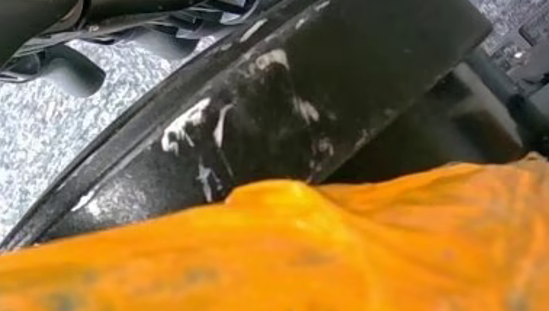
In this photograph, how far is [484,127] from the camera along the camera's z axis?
0.103m

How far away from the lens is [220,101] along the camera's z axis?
0.076 meters

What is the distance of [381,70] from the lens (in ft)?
0.275

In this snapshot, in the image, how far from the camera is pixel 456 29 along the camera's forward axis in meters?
0.097

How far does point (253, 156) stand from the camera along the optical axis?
0.075 metres

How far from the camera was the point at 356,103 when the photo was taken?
0.080 metres

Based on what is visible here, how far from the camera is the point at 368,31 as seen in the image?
0.086m

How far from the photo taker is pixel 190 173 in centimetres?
7.4
